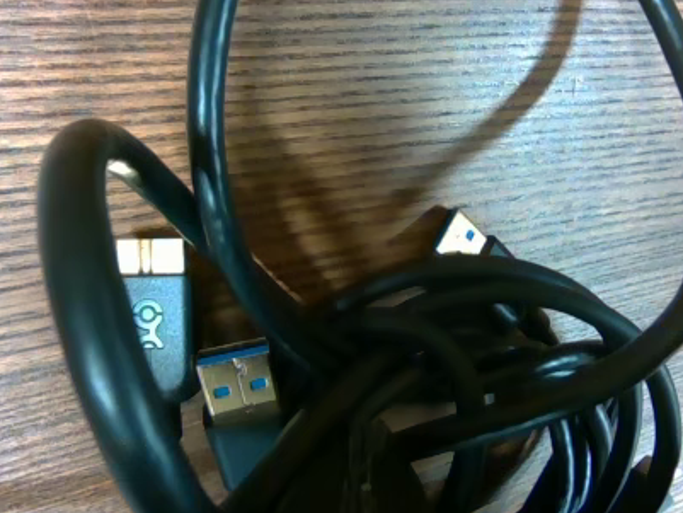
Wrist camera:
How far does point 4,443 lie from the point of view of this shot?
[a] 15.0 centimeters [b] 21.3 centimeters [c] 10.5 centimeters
[c]
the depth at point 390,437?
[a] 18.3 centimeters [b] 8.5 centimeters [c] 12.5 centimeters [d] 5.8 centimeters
[b]
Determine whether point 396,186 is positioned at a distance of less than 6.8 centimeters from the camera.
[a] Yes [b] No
[b]
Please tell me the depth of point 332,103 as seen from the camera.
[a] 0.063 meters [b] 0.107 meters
[b]
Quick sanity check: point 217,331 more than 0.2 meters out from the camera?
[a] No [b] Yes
[a]
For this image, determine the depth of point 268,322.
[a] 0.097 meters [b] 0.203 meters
[a]
